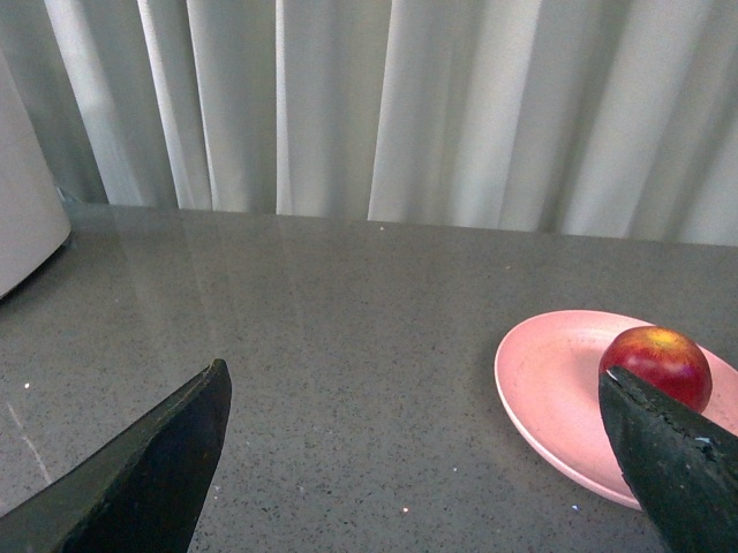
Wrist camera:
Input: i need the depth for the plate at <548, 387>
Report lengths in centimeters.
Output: About 42 cm
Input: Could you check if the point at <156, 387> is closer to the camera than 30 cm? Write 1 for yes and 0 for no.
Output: 0
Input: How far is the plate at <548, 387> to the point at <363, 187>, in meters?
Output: About 0.44 m
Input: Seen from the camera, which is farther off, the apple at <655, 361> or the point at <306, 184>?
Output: The point at <306, 184>
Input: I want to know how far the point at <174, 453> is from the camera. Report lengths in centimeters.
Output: About 8 cm
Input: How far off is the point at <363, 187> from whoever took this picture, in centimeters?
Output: About 73 cm
